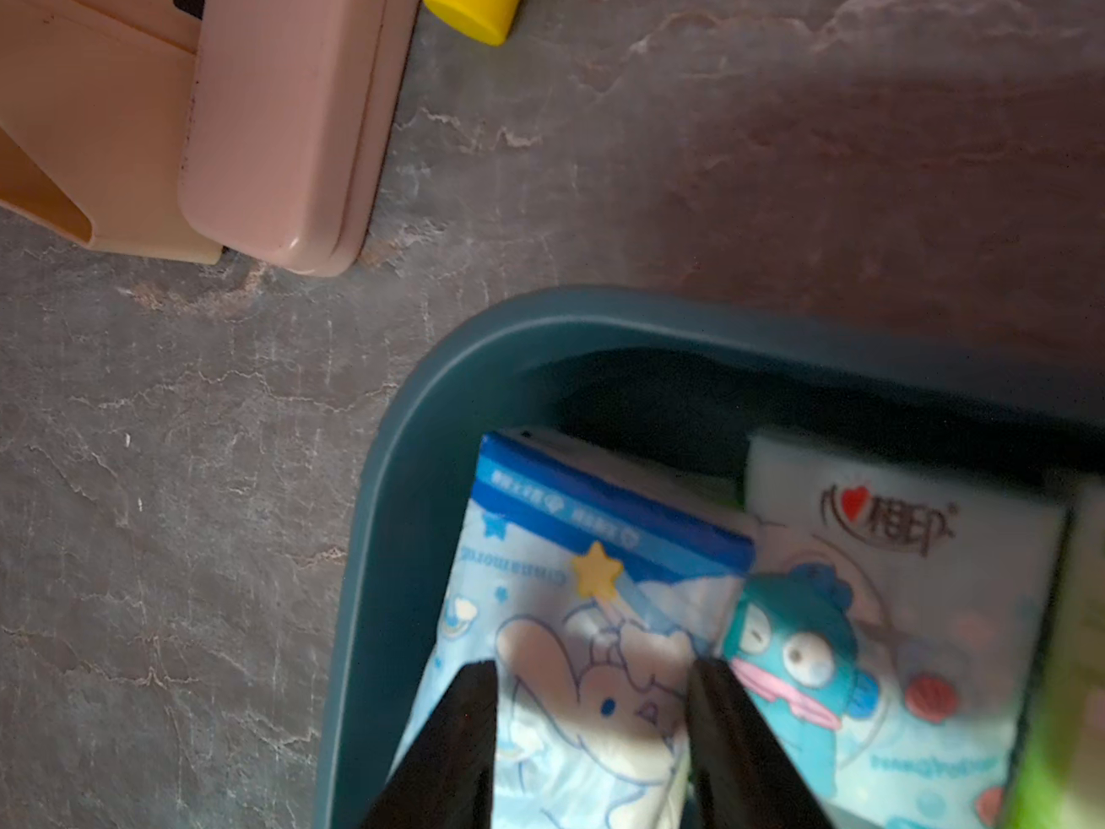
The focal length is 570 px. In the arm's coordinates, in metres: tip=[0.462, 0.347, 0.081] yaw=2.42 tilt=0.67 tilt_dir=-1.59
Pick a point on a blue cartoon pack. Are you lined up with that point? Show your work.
Blue cartoon pack: at (884, 627)
Spot straight below the gripper: (589, 694)
Error right in the picture ≈ 0.044 m
Error up in the picture ≈ 0.008 m
Picture right, in the arm's axes = (cos(yaw), sin(yaw)) = (cos(2.42), sin(2.42)) = (-0.751, 0.661)
Picture up, in the arm's axes = (-sin(yaw), cos(yaw)) = (-0.661, -0.751)
Move = error right · picture right + error up · picture up = 0.044 · (-0.751, 0.661) + 0.008 · (-0.661, -0.751) = (-0.038, 0.023) m
New position = tip + move = (0.462, 0.347) + (-0.038, 0.023) = (0.424, 0.370) m
Distance to move = √((-0.038)² + 0.023²) = 0.044 m
Lined up (within 0.02 m)? 0.044 ≥ 0.02, so no
